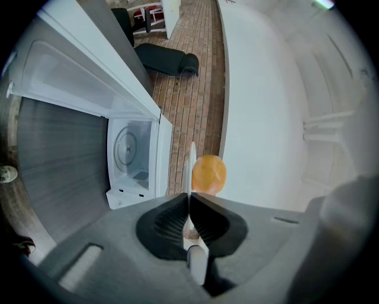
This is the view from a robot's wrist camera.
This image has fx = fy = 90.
Operator: Looking at this photo, what's the depth of the point at (209, 138), in centimeters? Number only.
Robot: 82.1
Operator: From where this photo was taken, how far away is the point at (186, 147), in centimeters? Number only.
Robot: 81.9
Operator: Need depth of the point at (218, 84) from the camera. Use centimeters. Number only.
Robot: 76.4
